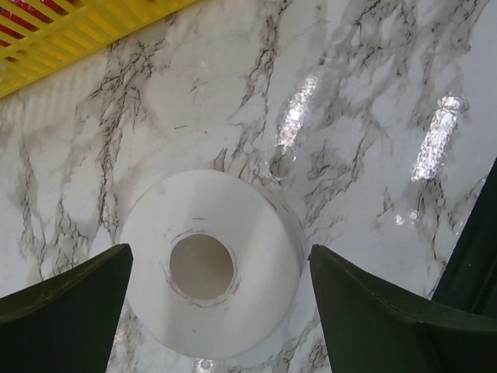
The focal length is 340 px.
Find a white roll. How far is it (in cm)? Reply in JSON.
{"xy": [218, 245], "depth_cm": 19.9}
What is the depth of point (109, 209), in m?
0.336
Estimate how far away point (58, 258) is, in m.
0.350
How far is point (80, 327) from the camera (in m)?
0.102
